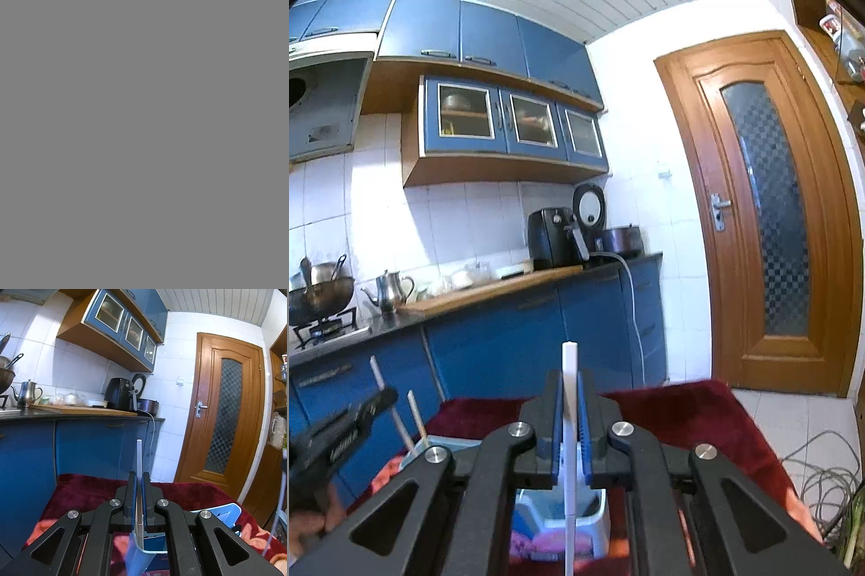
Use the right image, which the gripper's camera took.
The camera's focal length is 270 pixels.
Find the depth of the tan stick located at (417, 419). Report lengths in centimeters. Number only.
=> 22.5
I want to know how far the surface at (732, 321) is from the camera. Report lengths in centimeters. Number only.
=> 122.2
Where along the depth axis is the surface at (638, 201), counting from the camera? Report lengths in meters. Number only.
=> 1.468
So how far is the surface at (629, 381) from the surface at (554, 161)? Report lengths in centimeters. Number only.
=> 111.7
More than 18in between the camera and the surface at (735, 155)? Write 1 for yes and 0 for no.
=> 1
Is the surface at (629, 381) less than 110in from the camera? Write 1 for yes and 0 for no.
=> 1
